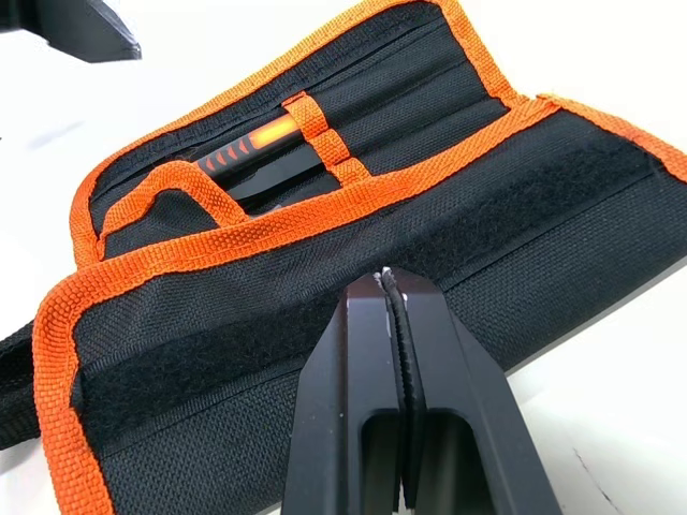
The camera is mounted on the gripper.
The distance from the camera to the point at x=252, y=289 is 0.111 m.
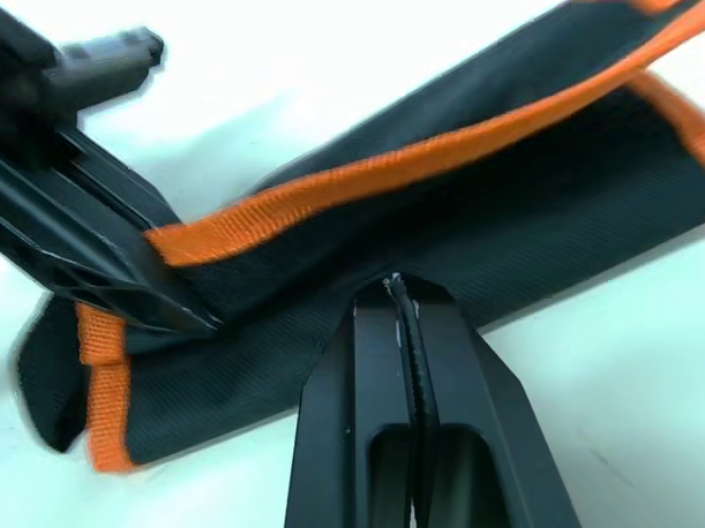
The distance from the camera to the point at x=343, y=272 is 0.107 m.
